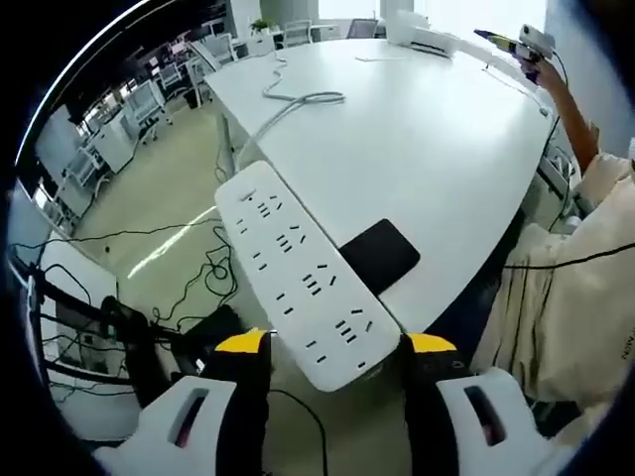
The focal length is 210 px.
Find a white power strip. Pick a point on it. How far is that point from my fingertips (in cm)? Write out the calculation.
Where the fingertips would meet: pixel (327, 317), depth ≈ 12.4 cm
White power strip: pixel (335, 329), depth ≈ 13.3 cm
Ahead = object depth - fingertip depth = 13.3 - 12.4 = 0.9 cm
Right of the fingertips ≈ 0.6 cm
Down from the fingertips ≈ 1.3 cm
Straight-line distance = √(ahead² + right² + down²) = √(0.9² + 0.6² + 1.3²) = 1.7 cm
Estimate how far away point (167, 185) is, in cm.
138.4
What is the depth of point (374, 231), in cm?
18.1
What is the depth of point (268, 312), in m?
0.144
